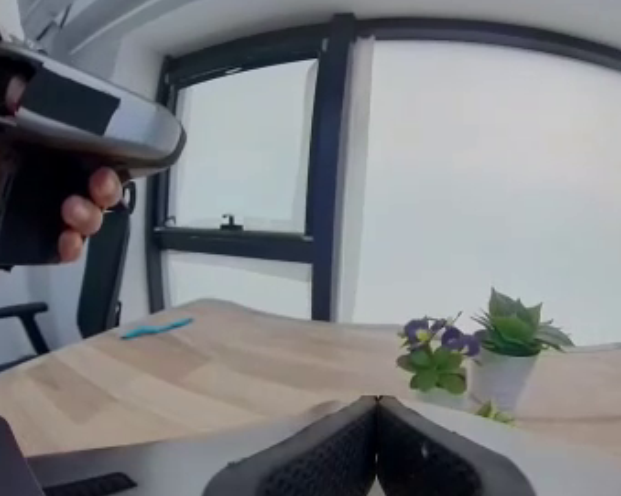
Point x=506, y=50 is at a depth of 29.6 in.
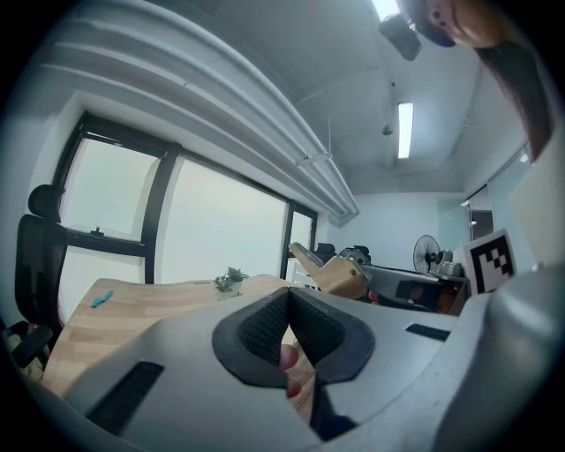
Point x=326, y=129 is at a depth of 84.9 in.
